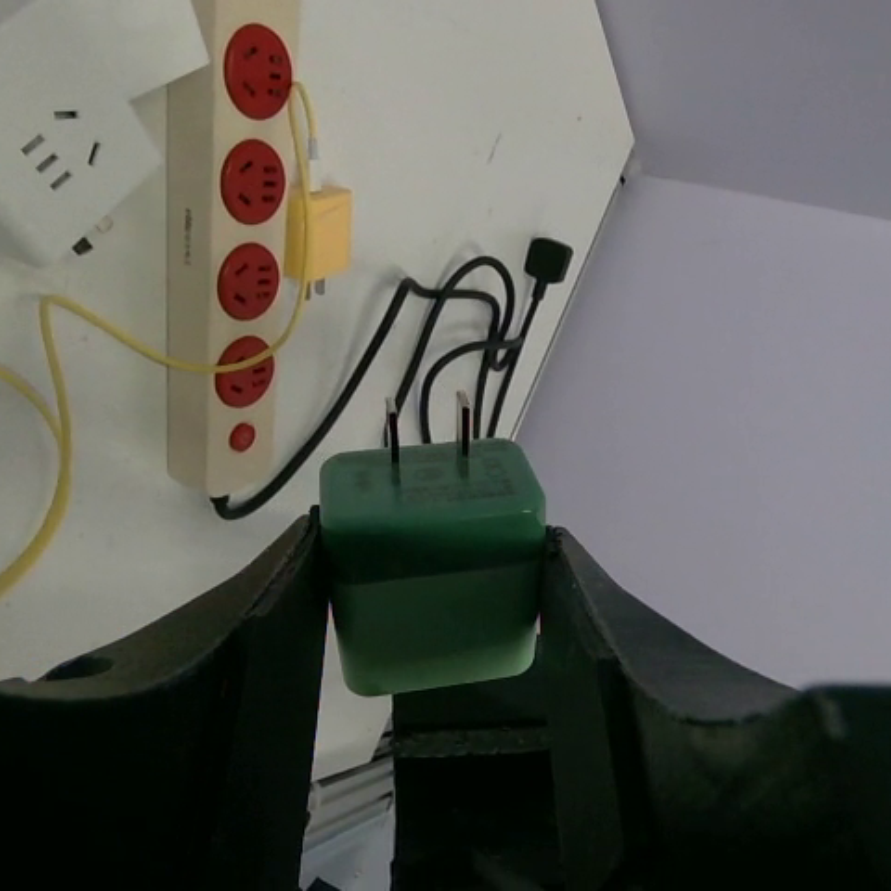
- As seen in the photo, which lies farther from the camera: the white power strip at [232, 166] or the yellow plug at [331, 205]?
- the yellow plug
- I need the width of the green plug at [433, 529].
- 3.9 cm
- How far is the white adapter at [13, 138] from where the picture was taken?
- 20.8 cm
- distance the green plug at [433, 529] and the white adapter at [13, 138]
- 18.2 cm
